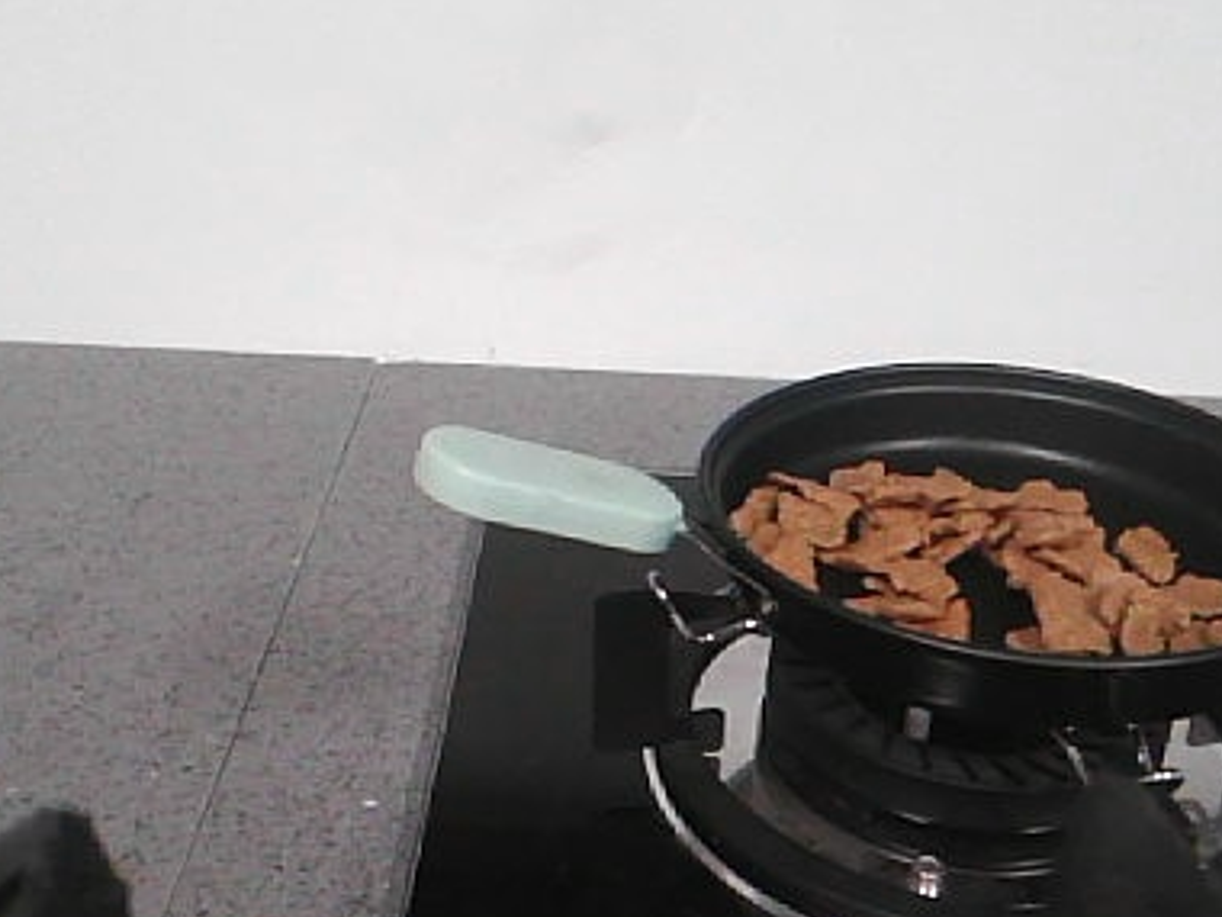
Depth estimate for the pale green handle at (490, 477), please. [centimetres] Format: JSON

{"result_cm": 35}

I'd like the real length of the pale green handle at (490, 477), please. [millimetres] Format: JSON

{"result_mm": 64}

